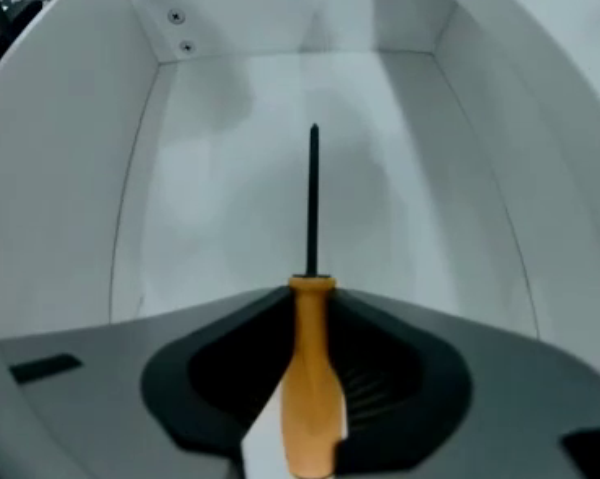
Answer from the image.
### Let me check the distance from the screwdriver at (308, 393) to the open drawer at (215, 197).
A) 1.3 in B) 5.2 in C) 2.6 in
B)

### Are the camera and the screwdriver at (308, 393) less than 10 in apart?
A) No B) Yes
B)

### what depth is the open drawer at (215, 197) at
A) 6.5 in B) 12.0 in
A)

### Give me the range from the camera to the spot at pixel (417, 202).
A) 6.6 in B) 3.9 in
A)

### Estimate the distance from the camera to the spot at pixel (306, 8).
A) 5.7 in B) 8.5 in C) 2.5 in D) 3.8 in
A)

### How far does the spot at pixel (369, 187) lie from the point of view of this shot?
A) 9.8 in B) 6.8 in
B)

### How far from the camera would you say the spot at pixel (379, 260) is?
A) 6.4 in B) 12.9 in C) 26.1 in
A)

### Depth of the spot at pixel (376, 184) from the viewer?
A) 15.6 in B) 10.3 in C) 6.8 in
C)

